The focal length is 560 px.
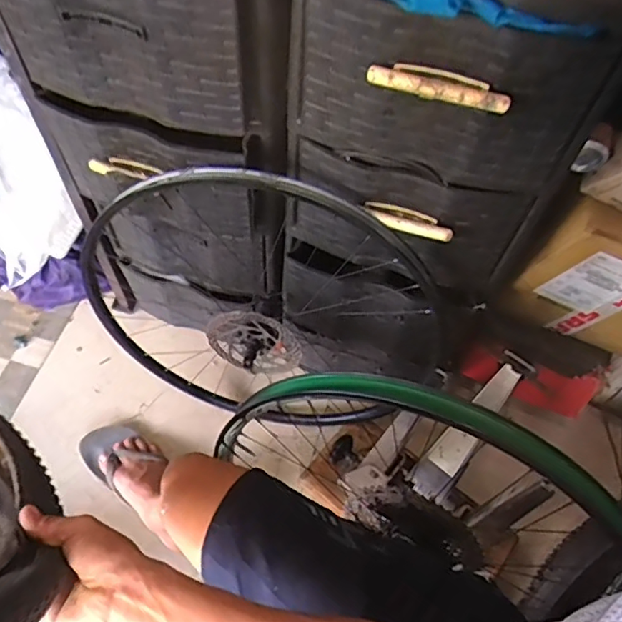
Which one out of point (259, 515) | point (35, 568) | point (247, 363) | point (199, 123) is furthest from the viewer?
point (247, 363)

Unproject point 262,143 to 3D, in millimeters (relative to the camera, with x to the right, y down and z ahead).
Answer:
(-64, -218, 726)

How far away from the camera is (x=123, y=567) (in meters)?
0.455

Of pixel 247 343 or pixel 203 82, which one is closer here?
pixel 203 82

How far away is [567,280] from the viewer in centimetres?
83.0

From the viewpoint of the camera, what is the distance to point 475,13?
49.6cm

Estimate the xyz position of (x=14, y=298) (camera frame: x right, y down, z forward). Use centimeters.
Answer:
(-67.1, -2.8, 126.3)

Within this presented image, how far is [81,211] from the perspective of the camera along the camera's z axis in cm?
97.9

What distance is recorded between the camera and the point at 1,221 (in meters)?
0.998

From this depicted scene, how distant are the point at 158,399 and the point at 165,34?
0.748m

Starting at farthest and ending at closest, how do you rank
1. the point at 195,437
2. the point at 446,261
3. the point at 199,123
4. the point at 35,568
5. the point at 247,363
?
the point at 195,437
the point at 247,363
the point at 446,261
the point at 199,123
the point at 35,568

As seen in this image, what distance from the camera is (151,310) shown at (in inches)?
47.08

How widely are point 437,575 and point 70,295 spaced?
994 millimetres

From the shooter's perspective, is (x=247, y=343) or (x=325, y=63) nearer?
(x=325, y=63)

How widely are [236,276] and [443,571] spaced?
2.042 feet

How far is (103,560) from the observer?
457 mm

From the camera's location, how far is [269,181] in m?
0.693

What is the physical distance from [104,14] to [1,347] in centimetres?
85.5

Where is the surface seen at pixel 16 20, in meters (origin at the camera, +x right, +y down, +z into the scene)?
(-0.334, -0.329, 0.632)

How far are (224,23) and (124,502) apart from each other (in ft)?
2.726

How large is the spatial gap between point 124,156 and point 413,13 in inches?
16.98

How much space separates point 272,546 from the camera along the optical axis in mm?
545

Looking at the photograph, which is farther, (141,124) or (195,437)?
(195,437)
